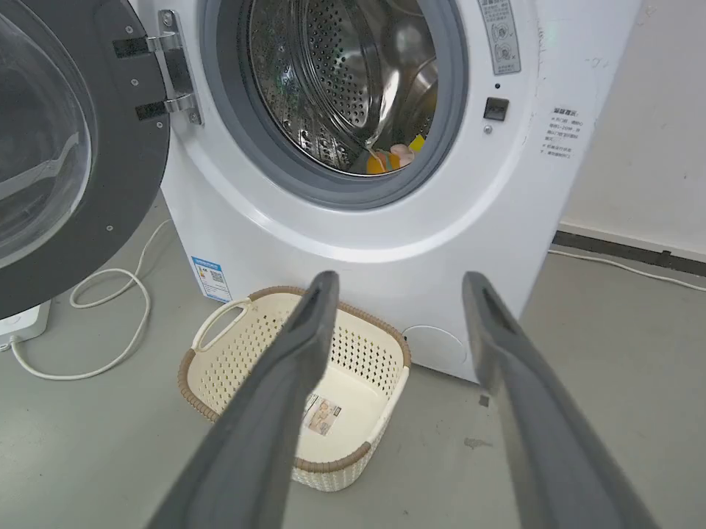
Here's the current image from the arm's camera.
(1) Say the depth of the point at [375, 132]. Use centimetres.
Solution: The point at [375, 132] sits about 84.7 cm away.
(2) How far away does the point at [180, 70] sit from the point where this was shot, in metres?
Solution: Somewhere near 0.490 m.
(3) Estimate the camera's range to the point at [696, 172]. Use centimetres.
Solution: Estimated at 72.4 cm.
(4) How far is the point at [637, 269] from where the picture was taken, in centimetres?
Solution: Maybe 86.8 cm.
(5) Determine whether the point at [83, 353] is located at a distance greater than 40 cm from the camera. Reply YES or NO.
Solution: YES
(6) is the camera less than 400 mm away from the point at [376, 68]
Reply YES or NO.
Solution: NO
